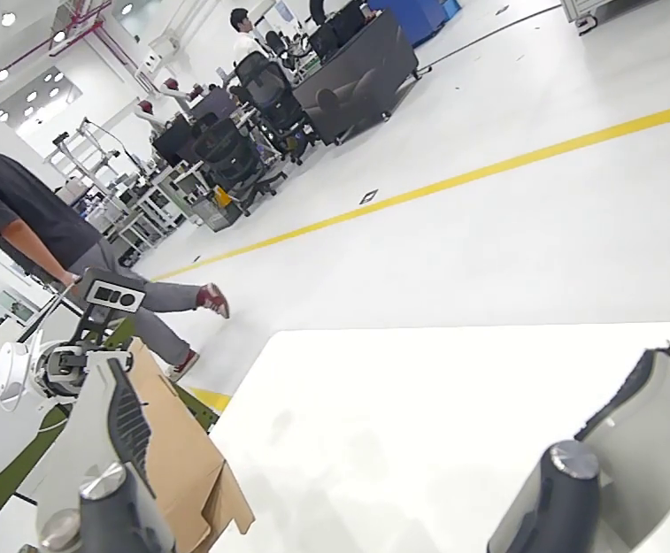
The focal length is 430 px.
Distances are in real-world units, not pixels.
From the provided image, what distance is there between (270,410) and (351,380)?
0.536 ft

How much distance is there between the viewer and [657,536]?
265 mm

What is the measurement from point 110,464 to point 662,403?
0.108 meters

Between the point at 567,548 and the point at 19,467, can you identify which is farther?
the point at 19,467

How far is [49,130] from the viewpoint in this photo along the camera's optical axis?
19.656 feet

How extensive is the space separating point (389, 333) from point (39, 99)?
7.187m

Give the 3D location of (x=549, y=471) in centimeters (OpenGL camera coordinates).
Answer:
(3.9, -3.5, -7.1)

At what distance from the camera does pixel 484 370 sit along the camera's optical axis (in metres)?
0.488

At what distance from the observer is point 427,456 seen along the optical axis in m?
0.451

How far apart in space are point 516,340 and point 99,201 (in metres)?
5.119

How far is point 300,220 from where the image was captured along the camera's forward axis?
3.032 meters

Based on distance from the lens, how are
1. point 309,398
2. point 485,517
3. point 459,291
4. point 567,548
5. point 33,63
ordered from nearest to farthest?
1. point 567,548
2. point 485,517
3. point 309,398
4. point 459,291
5. point 33,63

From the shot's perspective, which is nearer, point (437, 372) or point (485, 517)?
point (485, 517)

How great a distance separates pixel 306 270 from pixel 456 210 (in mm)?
913

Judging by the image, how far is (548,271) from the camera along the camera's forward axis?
4.466 ft

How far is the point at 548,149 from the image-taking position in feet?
6.047

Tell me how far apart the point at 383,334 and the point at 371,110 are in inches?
113.14

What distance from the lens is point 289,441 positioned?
60.9 cm

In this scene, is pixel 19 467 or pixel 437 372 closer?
pixel 437 372

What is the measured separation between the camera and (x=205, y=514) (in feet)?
1.042

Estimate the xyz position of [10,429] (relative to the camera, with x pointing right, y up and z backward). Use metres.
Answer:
(-0.377, -0.174, -0.470)

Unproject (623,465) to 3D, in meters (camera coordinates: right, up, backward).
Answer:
(0.053, -0.034, -0.069)

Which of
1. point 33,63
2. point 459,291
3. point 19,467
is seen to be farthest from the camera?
point 33,63
